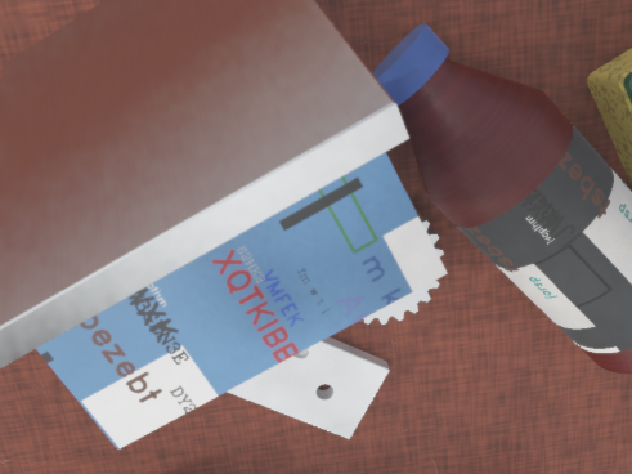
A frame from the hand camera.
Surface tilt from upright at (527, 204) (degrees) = 76
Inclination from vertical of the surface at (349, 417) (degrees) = 90
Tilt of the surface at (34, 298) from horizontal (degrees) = 60
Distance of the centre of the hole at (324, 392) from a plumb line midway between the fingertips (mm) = 83
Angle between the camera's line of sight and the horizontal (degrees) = 74
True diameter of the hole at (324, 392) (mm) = 9
